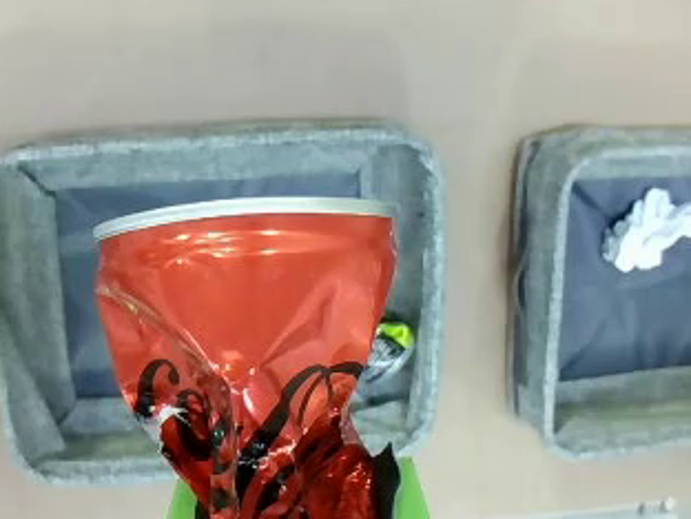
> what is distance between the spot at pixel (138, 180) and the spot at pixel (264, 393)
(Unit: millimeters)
Looks like 425 millimeters.
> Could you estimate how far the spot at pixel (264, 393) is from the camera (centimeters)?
That's 13.1 centimeters.
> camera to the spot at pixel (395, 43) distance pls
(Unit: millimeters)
The spot at pixel (395, 43) sits about 549 millimeters away.
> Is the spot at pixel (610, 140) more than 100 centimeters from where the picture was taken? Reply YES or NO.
NO
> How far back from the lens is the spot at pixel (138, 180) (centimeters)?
It's 53.0 centimeters away.
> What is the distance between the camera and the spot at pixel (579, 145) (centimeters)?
Roughly 52.8 centimeters.
